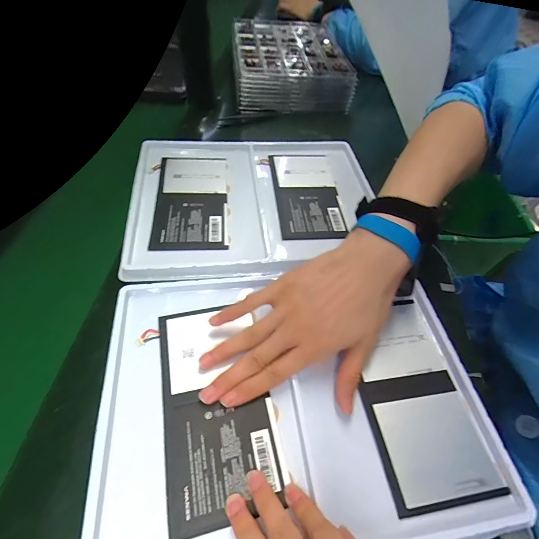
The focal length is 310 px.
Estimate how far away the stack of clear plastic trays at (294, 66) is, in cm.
59.4
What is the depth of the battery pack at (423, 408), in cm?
28.2
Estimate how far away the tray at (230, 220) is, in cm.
41.2
